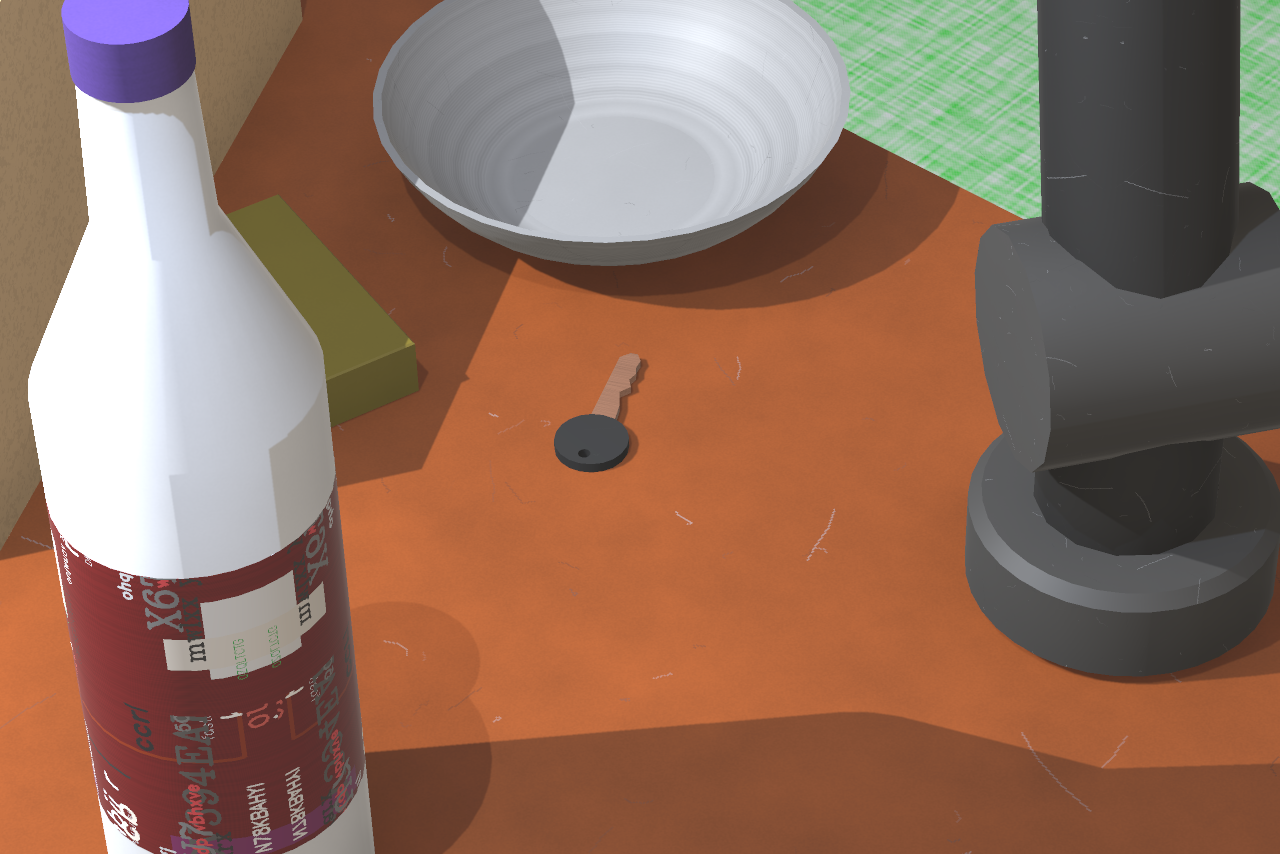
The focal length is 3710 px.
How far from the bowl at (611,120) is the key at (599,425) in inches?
6.4 inches.

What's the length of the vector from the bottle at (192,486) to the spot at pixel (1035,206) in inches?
67.4 inches.

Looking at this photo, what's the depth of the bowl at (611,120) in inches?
52.3 inches.

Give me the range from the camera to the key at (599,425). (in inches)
47.5 inches.

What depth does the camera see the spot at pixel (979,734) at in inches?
43.5 inches.

